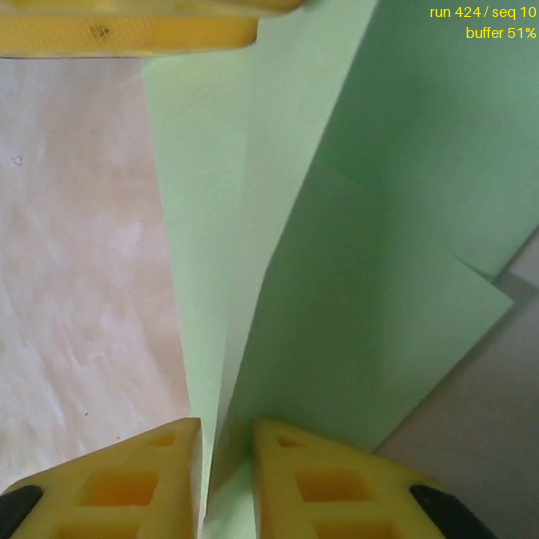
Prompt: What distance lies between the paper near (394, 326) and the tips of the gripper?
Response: 0.043 meters

